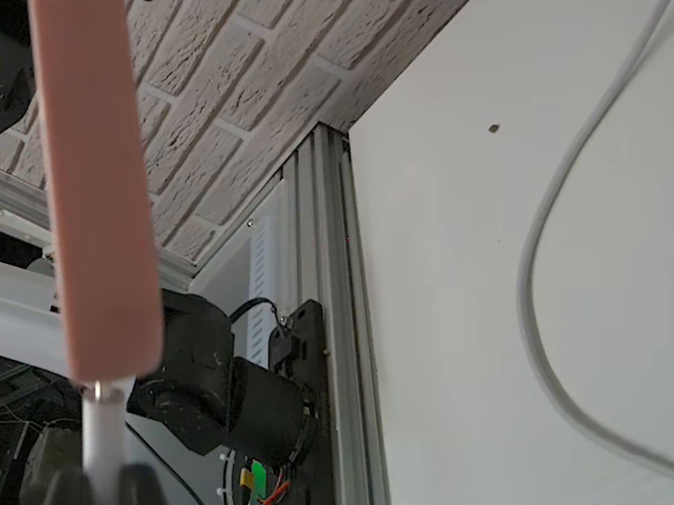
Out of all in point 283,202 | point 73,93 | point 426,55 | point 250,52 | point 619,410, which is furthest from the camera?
point 283,202

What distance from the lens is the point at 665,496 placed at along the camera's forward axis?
334mm

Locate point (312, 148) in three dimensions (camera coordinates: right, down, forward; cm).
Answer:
(-2.9, -10.7, 72.6)

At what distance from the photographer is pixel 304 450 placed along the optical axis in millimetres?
512

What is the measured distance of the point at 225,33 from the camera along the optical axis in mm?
637

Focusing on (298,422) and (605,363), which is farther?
(298,422)

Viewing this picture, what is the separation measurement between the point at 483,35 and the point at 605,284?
0.768 ft

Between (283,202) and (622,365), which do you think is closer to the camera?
(622,365)

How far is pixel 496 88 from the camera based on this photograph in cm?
51.0

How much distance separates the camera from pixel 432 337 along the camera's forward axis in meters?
0.474

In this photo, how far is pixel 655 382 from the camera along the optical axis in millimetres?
352

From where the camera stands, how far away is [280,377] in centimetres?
52.5

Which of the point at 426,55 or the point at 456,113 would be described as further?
the point at 426,55

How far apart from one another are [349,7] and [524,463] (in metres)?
0.405

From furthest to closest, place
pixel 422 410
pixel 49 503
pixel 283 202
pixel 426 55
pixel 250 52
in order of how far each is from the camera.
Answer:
pixel 283 202, pixel 250 52, pixel 426 55, pixel 422 410, pixel 49 503

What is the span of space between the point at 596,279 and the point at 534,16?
7.81 inches

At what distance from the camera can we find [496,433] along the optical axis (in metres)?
0.409

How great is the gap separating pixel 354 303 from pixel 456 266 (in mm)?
119

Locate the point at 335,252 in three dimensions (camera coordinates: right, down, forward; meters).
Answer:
(-0.007, -0.001, 0.612)

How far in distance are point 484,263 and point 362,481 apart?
6.20 inches

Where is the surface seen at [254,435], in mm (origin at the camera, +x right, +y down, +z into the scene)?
(-65, 125, 502)

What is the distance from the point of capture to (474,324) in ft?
1.467

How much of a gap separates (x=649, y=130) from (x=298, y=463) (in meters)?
0.300
